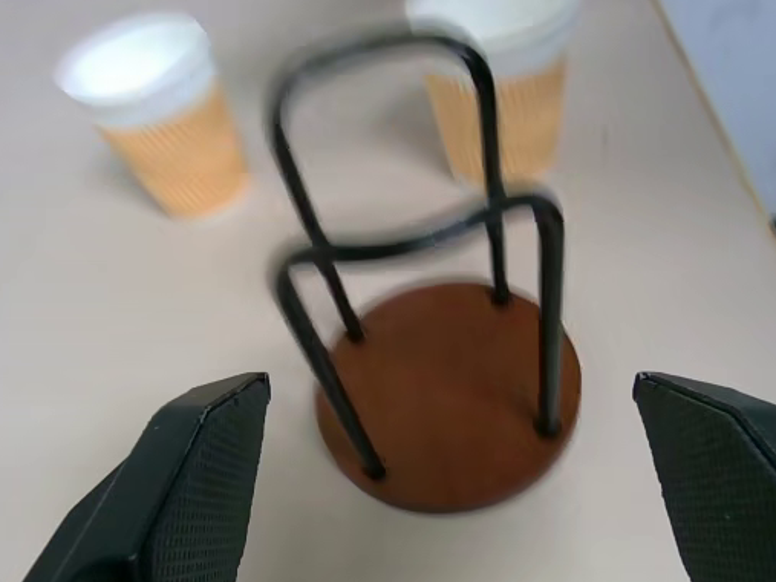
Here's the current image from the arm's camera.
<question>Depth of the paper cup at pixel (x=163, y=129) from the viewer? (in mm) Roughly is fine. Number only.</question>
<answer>293</answer>
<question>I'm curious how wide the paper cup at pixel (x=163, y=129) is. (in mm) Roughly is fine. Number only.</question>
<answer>65</answer>
